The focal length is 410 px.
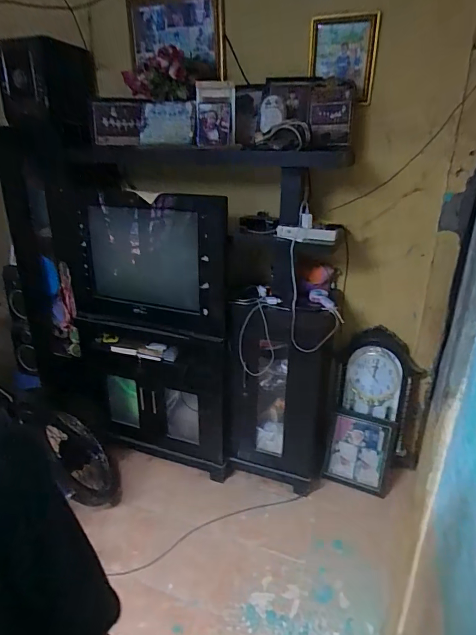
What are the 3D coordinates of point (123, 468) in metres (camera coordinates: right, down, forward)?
(-0.547, 0.716, 1.937)

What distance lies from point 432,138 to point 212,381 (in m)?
1.29

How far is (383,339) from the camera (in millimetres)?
1887

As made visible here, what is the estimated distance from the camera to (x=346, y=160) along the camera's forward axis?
1.52 m

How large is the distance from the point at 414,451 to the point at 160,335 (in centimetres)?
132.2

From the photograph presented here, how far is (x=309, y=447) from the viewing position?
6.326 feet

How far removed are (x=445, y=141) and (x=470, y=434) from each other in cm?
125.9

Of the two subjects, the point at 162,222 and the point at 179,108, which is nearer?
the point at 179,108

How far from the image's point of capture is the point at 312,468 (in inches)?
73.94

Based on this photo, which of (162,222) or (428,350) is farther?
(162,222)

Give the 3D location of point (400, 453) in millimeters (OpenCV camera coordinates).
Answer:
(769, 642, 1926)

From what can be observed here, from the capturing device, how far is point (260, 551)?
1.65 metres

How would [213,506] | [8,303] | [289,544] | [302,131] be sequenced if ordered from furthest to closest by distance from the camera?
1. [8,303]
2. [213,506]
3. [289,544]
4. [302,131]

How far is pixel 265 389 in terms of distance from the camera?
71.87 inches

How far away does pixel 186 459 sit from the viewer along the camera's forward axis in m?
1.95

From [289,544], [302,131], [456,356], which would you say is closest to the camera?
[456,356]

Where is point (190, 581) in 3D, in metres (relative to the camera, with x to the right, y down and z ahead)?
(-0.180, 0.995, 1.533)

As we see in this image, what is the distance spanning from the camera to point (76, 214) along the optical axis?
1.71m

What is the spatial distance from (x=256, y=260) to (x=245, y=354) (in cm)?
39.0

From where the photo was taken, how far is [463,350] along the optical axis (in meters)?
0.77

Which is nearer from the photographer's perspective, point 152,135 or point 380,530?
point 152,135

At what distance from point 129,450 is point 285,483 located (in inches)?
30.83

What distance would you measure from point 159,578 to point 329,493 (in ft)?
2.71
